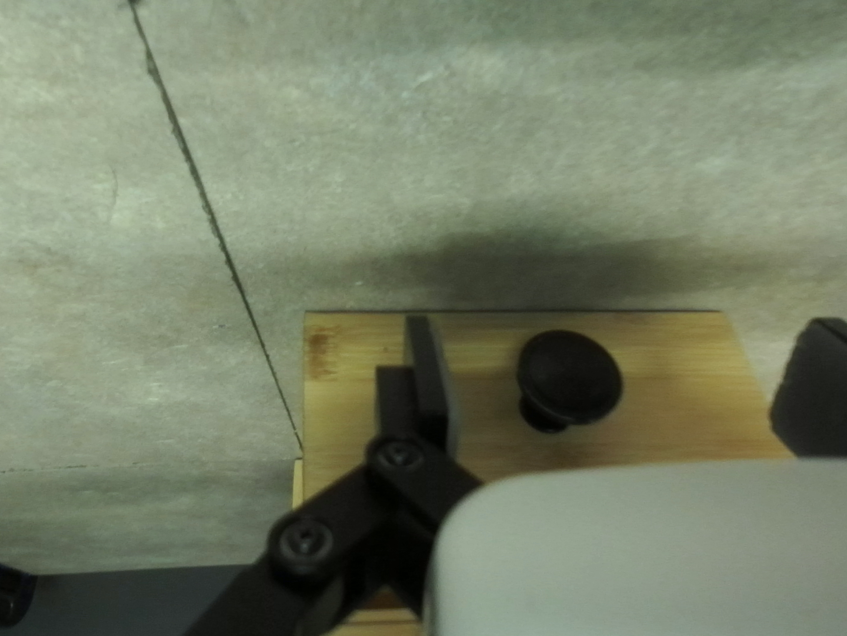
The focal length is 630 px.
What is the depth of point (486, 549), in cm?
7.2
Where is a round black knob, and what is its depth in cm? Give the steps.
Pixel: (568, 374)
Opposite edges: (518, 384), (620, 376)
Apparent size = √((620 − 518)² + (384 − 376)²) = 102 px
Real size ≈ 3.0 cm
Distance = focal length × real size ÷ apparent size = 630 × 3.0 ÷ 102 = 18.5 cm
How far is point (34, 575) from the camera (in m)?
0.622
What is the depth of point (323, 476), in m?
0.181
